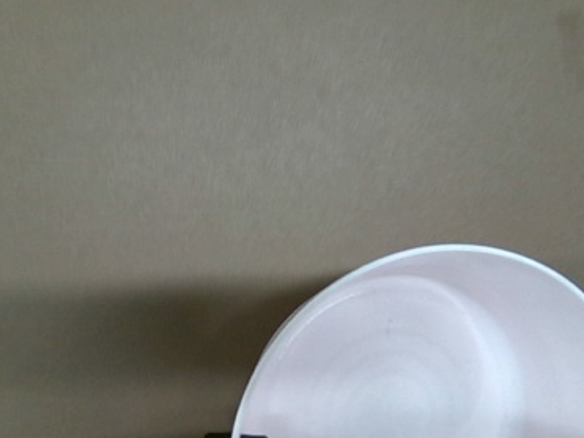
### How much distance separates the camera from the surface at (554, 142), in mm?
Close to 214 millimeters.

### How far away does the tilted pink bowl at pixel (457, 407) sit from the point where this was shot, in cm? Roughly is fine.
I'd say 20 centimeters.

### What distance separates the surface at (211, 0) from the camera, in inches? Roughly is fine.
Its depth is about 8 inches.

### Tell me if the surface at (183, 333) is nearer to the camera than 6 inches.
no

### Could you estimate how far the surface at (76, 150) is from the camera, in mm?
I'd estimate 201 millimeters.

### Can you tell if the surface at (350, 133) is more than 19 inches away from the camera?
no

